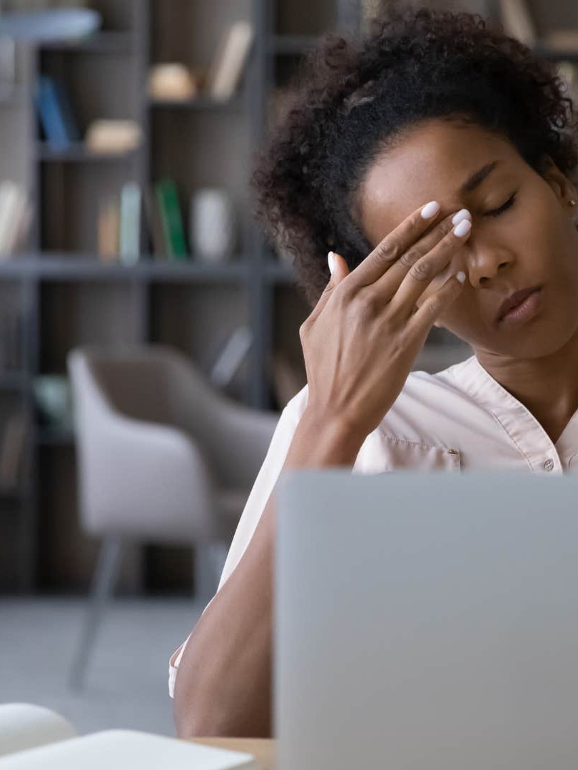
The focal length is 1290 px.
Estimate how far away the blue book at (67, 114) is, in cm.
441.8
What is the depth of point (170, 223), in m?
4.375
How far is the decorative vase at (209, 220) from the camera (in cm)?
438.3
